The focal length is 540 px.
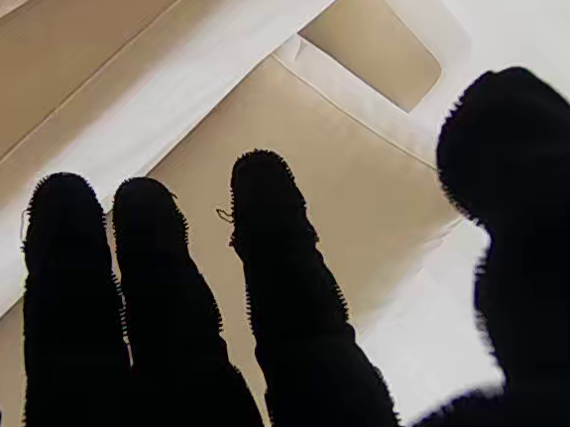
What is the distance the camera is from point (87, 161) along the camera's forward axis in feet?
1.22

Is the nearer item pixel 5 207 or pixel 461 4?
pixel 5 207

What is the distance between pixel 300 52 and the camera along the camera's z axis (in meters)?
0.46

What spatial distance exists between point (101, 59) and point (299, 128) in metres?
0.17

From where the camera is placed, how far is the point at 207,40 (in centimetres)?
41.6

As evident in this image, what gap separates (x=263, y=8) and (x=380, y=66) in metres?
0.12

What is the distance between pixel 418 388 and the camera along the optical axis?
1.520 ft

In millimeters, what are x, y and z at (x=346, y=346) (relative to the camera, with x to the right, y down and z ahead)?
(11, 26, 112)

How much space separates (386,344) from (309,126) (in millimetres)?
185

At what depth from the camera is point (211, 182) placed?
1.388 ft

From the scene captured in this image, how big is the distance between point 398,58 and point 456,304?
0.22 meters

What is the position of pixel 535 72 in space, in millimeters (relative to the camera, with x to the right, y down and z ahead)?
(243, -141, 578)

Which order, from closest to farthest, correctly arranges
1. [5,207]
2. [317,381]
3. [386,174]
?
[317,381] < [5,207] < [386,174]

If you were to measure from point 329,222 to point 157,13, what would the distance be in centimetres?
21.6

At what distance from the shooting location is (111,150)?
38.1cm

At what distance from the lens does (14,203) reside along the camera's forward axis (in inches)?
13.85

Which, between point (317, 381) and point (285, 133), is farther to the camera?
point (285, 133)

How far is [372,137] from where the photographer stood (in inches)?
18.55

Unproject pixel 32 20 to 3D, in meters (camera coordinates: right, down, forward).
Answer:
(-0.187, -0.144, 0.369)

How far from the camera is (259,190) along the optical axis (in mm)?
127

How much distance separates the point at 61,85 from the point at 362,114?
9.70 inches

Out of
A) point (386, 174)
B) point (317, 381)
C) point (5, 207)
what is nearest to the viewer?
point (317, 381)
